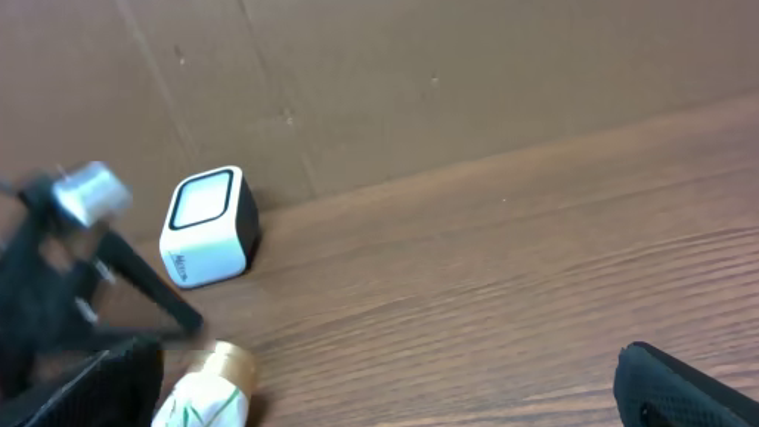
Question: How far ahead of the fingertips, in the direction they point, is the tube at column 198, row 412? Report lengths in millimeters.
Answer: Looks like 134 millimeters.

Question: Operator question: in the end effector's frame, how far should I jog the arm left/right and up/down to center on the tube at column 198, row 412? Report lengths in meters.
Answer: It's 0.116 meters left and 0.173 meters down.

